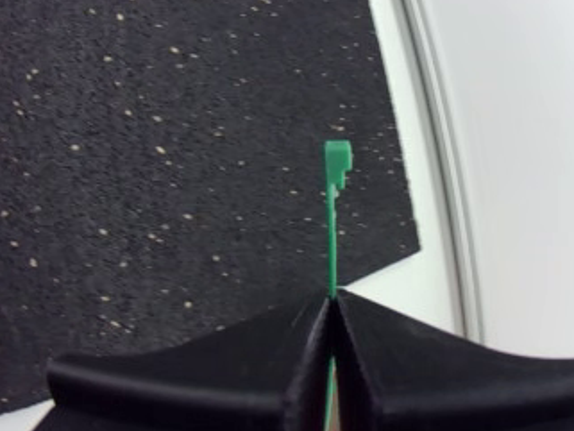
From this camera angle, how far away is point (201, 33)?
0.344m

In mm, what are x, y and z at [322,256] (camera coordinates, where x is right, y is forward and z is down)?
(37, 419, 43)

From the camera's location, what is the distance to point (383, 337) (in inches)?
2.53

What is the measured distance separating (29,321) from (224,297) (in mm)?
167

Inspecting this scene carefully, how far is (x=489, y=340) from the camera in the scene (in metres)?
0.603

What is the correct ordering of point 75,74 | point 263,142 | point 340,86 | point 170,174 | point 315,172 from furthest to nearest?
1. point 340,86
2. point 315,172
3. point 263,142
4. point 170,174
5. point 75,74

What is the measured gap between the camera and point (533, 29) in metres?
0.448

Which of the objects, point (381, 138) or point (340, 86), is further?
point (381, 138)

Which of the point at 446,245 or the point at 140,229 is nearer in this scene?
the point at 140,229

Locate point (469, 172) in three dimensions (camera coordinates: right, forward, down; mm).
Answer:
(280, 581, -65)

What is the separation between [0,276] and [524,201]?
2.033ft

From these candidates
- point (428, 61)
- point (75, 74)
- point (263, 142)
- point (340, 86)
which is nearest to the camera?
point (75, 74)

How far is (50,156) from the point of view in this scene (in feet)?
0.856

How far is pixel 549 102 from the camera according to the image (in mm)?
458

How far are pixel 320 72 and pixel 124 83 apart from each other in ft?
0.745

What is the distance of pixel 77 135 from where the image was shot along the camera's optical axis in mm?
274

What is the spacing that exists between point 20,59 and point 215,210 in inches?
8.16

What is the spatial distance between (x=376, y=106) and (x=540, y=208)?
0.282m

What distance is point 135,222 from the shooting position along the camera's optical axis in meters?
0.300

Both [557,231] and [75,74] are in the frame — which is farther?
[557,231]

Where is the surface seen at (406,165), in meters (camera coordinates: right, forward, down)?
(0.167, 0.549, -0.070)

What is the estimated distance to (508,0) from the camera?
0.464m

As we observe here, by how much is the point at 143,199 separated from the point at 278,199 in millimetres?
133
